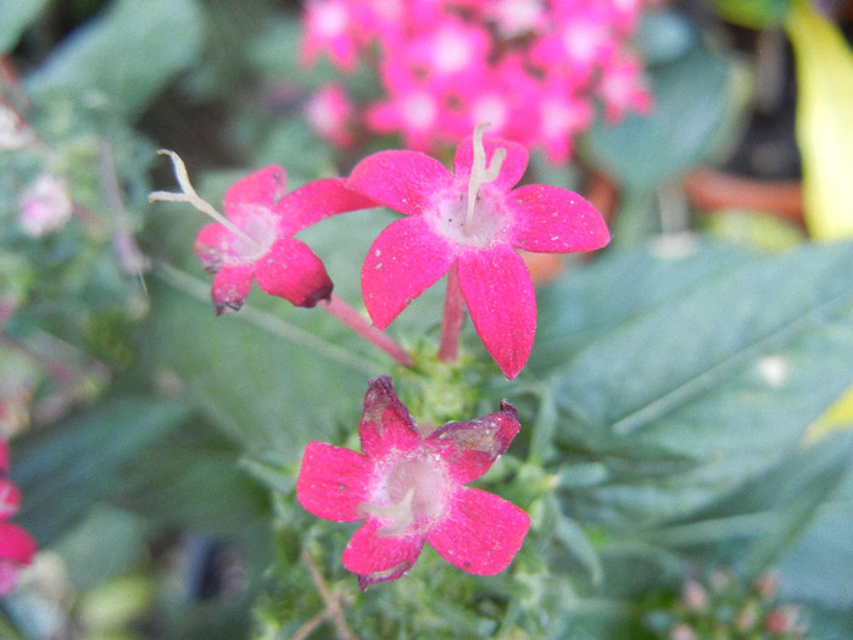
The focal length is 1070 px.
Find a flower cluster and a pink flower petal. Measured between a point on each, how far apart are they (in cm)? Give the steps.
Flower cluster: at (396, 276), depth ≈ 6.0 cm
Pink flower petal: at (500, 305), depth ≈ 6.1 cm
Offset across the image ≈ 0.6 cm
Depth offset = 6.1 − 6.0 = 0.1 cm
Total distance = √(offset across the image² + depth offset²) = √(0.6² + 0.1²) = 0.6 cm
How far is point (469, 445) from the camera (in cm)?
6.2
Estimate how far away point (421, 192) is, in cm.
6.4
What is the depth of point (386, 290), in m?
0.060
